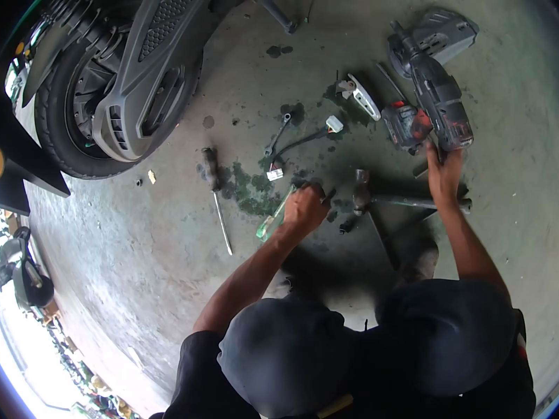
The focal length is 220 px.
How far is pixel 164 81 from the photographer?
27.3 cm

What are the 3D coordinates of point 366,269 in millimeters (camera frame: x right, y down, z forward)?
(235, 164, 537)

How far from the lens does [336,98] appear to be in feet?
1.563

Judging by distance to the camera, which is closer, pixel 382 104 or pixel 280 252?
pixel 280 252

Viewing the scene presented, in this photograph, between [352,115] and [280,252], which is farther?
[352,115]

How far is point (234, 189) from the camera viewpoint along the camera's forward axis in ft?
1.901

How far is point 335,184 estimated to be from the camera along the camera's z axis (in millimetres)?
520

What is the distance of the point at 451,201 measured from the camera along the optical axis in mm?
285

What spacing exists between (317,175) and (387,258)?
286 millimetres

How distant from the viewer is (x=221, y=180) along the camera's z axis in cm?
58.3

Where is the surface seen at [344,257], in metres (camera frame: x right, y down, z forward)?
(0.172, 0.129, 0.547)

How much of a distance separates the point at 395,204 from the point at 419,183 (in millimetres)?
90

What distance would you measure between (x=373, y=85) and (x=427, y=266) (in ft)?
1.600

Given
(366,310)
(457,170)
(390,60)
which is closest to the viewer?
(457,170)

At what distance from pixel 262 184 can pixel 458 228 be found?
1.524 ft

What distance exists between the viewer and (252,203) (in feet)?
1.885

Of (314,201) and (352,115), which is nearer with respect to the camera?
(314,201)

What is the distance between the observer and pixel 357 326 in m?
0.563

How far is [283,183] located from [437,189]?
14.26 inches

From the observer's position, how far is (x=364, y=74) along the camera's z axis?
444 mm

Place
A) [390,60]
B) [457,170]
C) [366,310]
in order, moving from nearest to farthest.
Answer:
[457,170] → [390,60] → [366,310]

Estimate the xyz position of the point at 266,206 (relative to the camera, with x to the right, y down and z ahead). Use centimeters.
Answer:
(-3.4, -0.8, 56.8)

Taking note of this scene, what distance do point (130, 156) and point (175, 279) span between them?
532 mm
